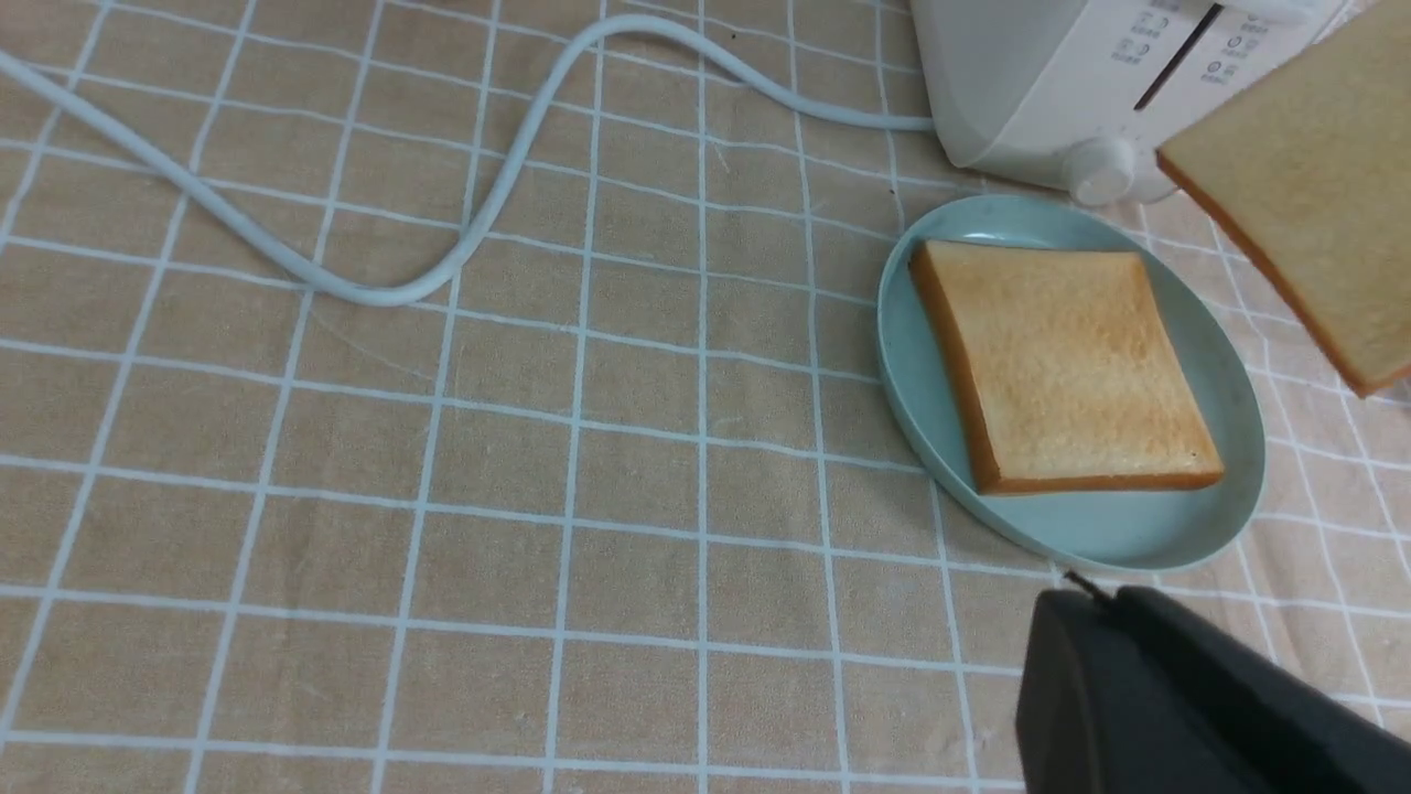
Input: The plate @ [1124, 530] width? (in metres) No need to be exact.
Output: The breadth of the plate @ [1124, 530] is about 0.18 metres.
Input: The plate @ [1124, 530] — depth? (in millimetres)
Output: Measured from the camera, the plate @ [1124, 530] is 399 millimetres away.
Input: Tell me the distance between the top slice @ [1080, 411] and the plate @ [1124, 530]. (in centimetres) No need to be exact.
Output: distance from the top slice @ [1080, 411] to the plate @ [1124, 530] is roughly 5 centimetres
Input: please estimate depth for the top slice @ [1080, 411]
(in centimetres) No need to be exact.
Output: The top slice @ [1080, 411] sits 40 centimetres from the camera.
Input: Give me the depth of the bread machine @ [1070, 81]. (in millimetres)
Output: The distance from the camera to the bread machine @ [1070, 81] is 411 millimetres.
